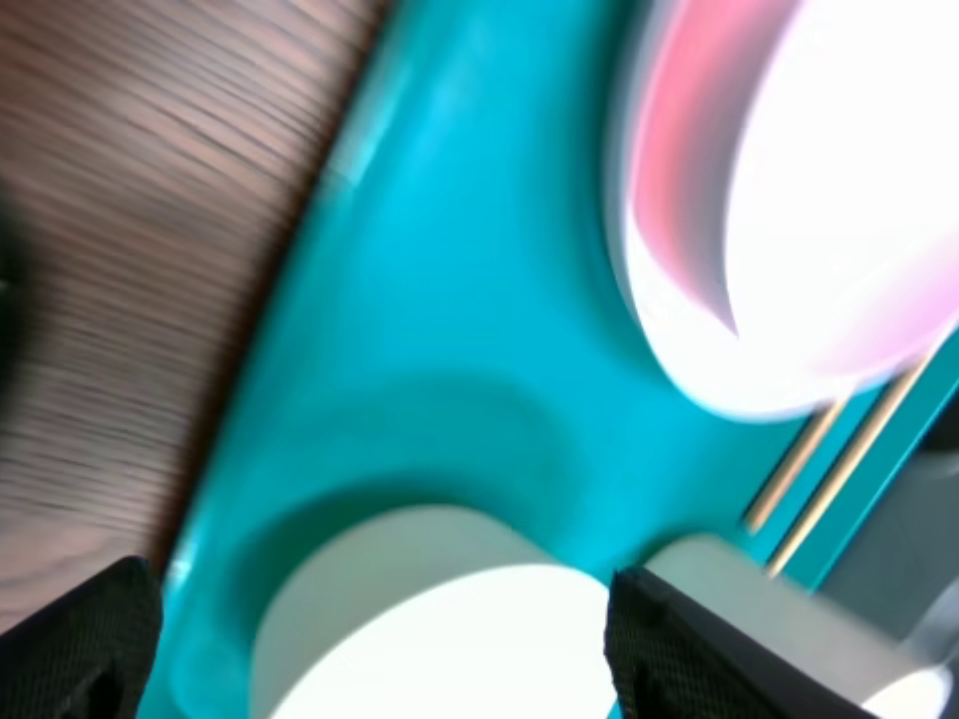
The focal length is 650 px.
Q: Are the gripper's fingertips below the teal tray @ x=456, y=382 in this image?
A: Yes
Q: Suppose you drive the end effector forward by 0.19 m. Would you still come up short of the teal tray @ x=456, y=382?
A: No
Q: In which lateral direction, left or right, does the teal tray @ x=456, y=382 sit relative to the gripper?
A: right
